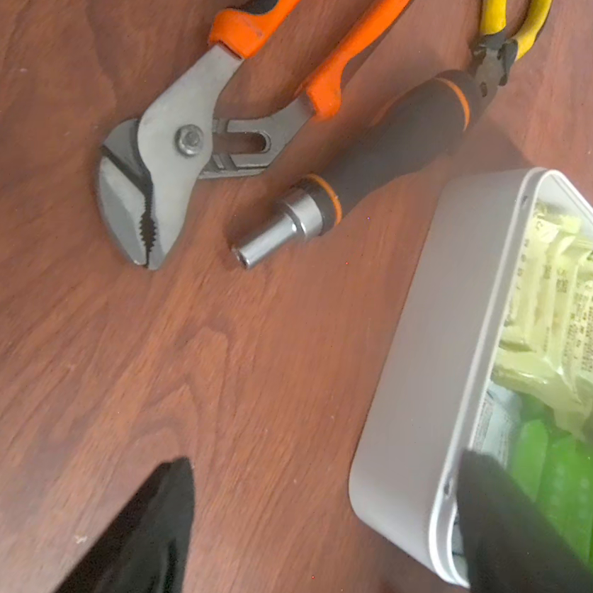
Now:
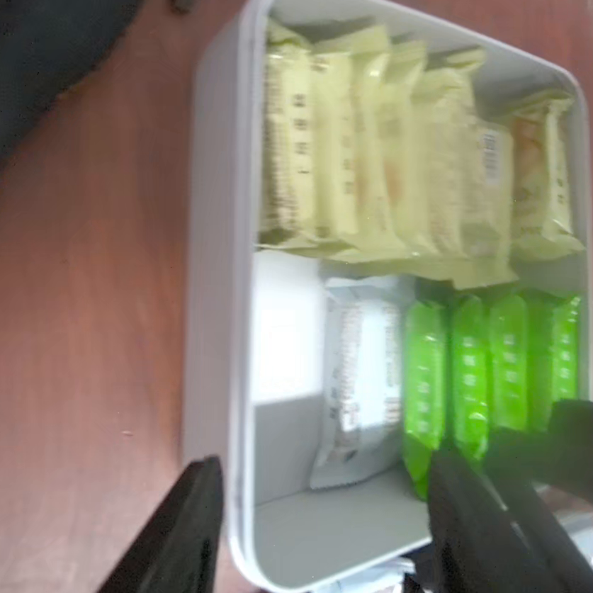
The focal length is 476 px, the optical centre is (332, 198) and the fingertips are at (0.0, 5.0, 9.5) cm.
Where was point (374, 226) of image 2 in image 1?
[539, 345]
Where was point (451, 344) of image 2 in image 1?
[547, 465]
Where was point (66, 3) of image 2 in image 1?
[435, 127]
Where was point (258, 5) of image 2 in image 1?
[536, 178]
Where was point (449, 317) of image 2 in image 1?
[551, 443]
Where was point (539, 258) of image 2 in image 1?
out of view
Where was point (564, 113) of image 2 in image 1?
out of view
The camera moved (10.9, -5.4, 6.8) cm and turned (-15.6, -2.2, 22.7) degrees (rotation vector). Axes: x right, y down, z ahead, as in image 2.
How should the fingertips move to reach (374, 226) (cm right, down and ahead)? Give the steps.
Same point in image 1: (539, 345)
Lens distortion: small
Corrected for the turn = (539, 345) rotated by (15.6, 2.2, -22.7) degrees = (571, 123)
Disparity in x = 571 - 374 = 197 px
Pixels from centre = 571 - 332 = 239 px
Depth = (focal length * move right - pixels from centre * move ahead) / disparity = (476 * 10.9 - 239 * 6.8) / 197 = (5188.4 - 1625.2) / 197 = 3563.2 / 197 = 18.1 cm
Right of the camera = (x - centre x) * depth / focal length = (374 - 332) * 18.1 / 476 = 1.6 cm
Down from the camera = (y - centre y) * depth / focal length = (226 - 198) * 18.1 / 476 = 1.1 cm
From the fingertips = (right, down, depth) - fingertips = (1.6, 1.1, 18.1) - (0.0, 5.0, 9.5) = (1.6, -3.9, 8.6) cm
Would the fingertips close on that exact spot? no
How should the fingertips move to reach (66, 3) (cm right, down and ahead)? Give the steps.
Same point in image 1: (435, 127)
Lens distortion: small
Corrected for the turn = (435, 127) rotated by (15.6, 2.2, -22.7) degrees = (398, -56)
Disparity in x = 398 - 66 = 332 px
Pixels from centre = 398 - 332 = 66 px
Depth = (focal length * move right - pixels from centre * move ahead) / disparity = (476 * 10.9 - 66 * 6.8) / 332 = (5188.4 - 448.8) / 332 = 4739.6 / 332 = 14.3 cm
Right of the camera ≈ -8.0 cm
Down from the camera ≈ -5.5 cm
From the fingertips = (right, down, depth) - fingertips = (-8.0, -5.5, 14.3) - (0.0, 5.0, 9.5) = (-8.0, -10.5, 4.8) cm
Would the fingertips close on that exact spot? no
